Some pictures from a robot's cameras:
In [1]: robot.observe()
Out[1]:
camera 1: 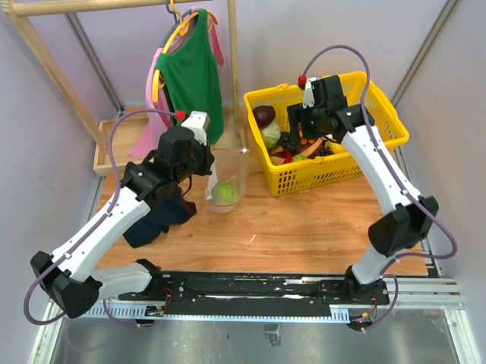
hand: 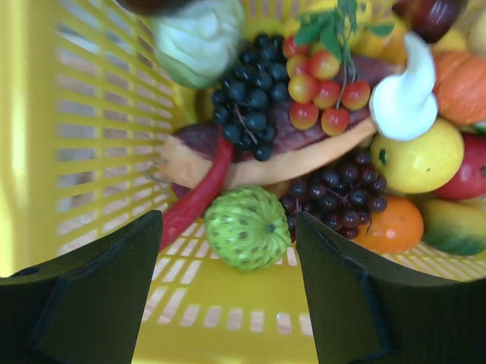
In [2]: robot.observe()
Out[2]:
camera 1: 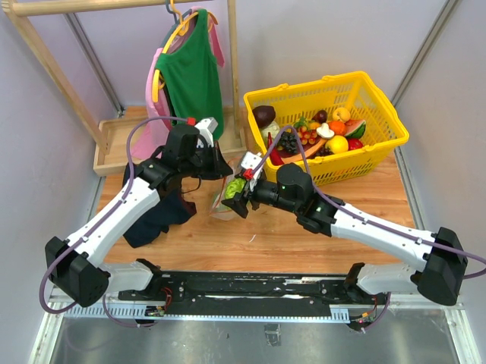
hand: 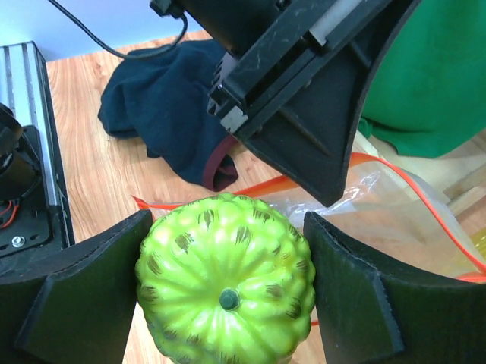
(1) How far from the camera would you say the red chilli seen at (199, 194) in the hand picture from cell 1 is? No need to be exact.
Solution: I'd say 256 mm.
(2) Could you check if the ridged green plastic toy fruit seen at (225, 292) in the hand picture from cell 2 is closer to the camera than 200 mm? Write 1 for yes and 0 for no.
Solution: 1
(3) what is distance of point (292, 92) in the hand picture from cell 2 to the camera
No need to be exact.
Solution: Around 123 mm.
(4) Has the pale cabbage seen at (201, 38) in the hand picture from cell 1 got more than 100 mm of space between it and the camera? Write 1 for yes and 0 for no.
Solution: 1
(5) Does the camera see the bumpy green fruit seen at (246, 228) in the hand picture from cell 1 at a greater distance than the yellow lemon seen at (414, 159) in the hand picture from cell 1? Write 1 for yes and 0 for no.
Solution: 0
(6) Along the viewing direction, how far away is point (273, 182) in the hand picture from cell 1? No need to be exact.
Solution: 283 mm, roughly.
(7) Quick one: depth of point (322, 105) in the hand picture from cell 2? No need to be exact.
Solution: It's roughly 141 mm from the lens.
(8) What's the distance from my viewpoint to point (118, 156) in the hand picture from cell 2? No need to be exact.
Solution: It's about 450 mm away.
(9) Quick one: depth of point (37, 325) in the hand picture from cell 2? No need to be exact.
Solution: Approximately 64 mm.
